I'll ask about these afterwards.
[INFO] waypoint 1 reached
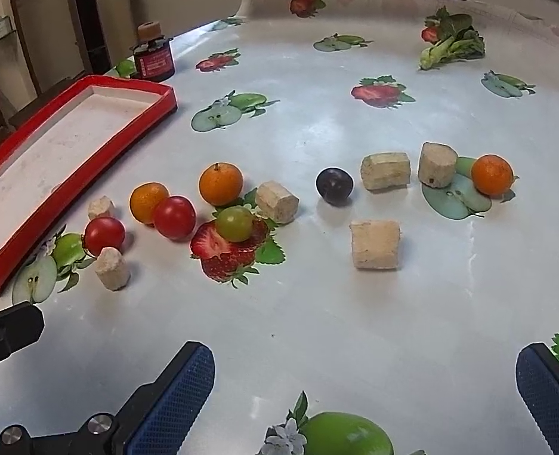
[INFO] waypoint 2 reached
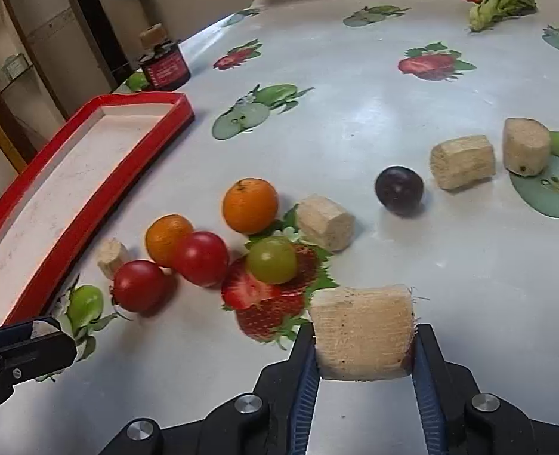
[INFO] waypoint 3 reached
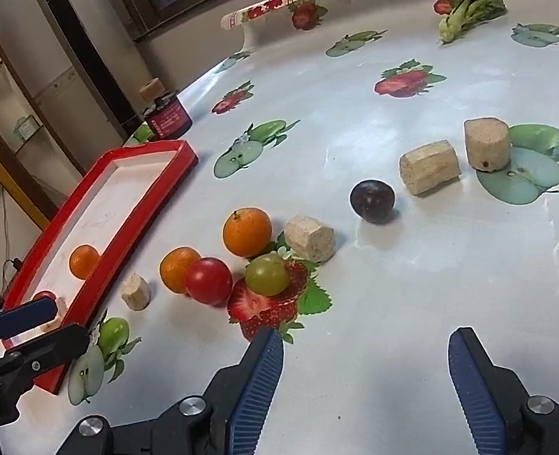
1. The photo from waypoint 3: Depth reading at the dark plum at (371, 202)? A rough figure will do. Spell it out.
Twenty-two centimetres
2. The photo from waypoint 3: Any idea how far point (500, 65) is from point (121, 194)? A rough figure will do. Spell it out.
Forty-seven centimetres
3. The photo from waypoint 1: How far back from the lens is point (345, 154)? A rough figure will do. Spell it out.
Thirty-two centimetres
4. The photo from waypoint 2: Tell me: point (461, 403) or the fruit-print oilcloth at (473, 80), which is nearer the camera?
Point (461, 403)
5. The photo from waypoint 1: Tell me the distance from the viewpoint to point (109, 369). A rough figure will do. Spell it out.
Twenty-one centimetres
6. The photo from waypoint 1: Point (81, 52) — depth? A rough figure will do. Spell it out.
One hundred seventy-four centimetres
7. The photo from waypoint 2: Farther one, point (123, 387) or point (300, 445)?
Point (123, 387)
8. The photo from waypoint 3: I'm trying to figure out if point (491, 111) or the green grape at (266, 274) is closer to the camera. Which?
The green grape at (266, 274)
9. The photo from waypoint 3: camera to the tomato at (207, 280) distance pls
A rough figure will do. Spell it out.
Twenty-three centimetres
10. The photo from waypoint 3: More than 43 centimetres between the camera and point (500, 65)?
No
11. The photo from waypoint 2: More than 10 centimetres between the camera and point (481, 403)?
No
